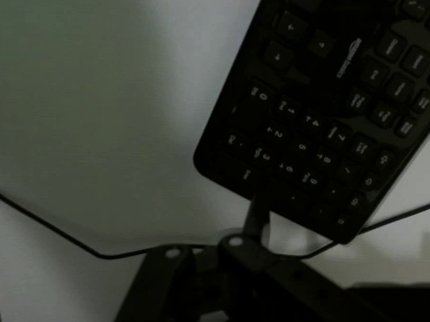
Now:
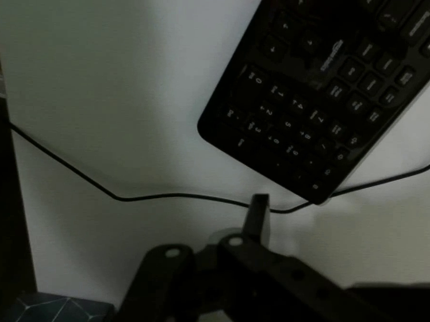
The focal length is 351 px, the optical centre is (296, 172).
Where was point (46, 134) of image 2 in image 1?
[15, 185]
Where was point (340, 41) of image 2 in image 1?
[358, 40]
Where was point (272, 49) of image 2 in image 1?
[277, 57]
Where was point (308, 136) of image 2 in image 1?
[327, 160]
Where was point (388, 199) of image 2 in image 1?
[427, 232]
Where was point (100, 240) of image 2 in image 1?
[83, 312]
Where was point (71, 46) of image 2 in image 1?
[41, 77]
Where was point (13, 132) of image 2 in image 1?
out of view
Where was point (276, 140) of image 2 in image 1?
[289, 168]
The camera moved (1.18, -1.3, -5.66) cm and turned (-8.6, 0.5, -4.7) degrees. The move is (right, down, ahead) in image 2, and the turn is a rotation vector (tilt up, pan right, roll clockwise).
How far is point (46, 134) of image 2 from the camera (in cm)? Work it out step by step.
In image 1: (15, 185)
Lens distortion: small
With the camera's turn undone = (15, 185) rotated by (8.6, -0.5, 4.7) degrees = (9, 108)
Parallax in x = 9 - 46 = -37 px
Pixels from centre = 9 - 296 = -287 px
Depth = (focal length · move right - pixels from centre · move ahead) / parallax = (351 · 1.18 - (-287) · (-5.66)) / (-37) = (414.18 - 1624.42) / (-37) = -1210.24 / (-37) = 32.7 cm
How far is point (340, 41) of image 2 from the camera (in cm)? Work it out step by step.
In image 1: (358, 40)
Lens distortion: small
With the camera's turn undone = (358, 40) rotated by (8.6, -0.5, 4.7) degrees = (373, -18)
Parallax in y = -18 - 41 = -59 px
Pixels from centre = -18 - 172 = -190 px
Depth = (focal length · move down - pixels from centre · move ahead) / parallax = (351 · (-1.3) - (-190) · (-5.66)) / (-59) = (-456.3 - 1075.4) / (-59) = -1531.7 / (-59) = 26.0 cm
